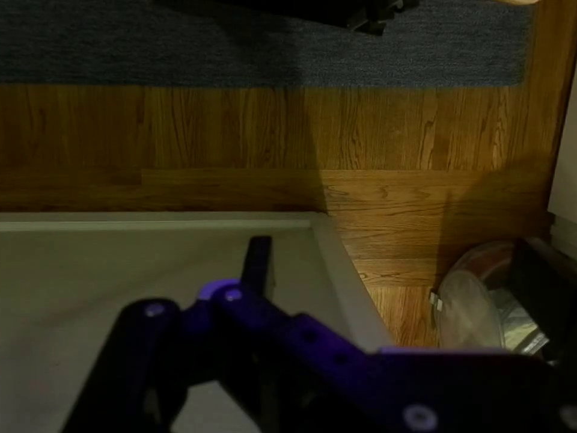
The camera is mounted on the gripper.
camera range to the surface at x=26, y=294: 0.90 m.
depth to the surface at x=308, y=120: 1.39 m.
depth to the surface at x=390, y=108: 1.40 m.
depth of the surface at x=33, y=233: 1.26 m.
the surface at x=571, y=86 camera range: 1.43 m.
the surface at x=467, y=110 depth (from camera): 1.42 m.
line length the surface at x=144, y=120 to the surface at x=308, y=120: 0.50 m.
